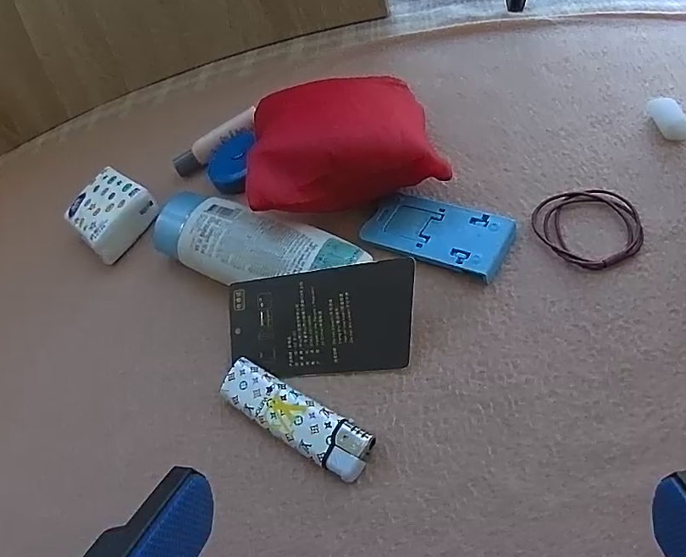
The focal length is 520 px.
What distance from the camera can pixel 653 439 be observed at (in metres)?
0.174

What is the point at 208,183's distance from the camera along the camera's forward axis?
355 mm

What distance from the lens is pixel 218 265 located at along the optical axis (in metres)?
0.273

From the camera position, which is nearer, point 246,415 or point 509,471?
point 509,471

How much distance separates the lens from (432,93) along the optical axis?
33.6cm

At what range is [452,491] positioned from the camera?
19.1 centimetres

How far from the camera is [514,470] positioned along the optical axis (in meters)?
0.187

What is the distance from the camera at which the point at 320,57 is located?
0.408 meters

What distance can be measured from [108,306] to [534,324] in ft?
0.851

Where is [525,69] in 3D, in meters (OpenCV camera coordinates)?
(0.120, -0.147, 0.325)

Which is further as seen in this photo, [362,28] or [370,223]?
[362,28]

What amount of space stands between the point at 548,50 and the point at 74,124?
48.8 centimetres

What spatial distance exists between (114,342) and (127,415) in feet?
0.175

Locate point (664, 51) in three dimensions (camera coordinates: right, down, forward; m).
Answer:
(0.224, -0.174, 0.302)

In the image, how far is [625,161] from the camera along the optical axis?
25.6 centimetres

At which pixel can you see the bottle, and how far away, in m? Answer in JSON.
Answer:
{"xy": [247, 240], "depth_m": 0.268}

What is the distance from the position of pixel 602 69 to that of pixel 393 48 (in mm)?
162

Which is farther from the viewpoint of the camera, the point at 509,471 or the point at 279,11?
the point at 279,11
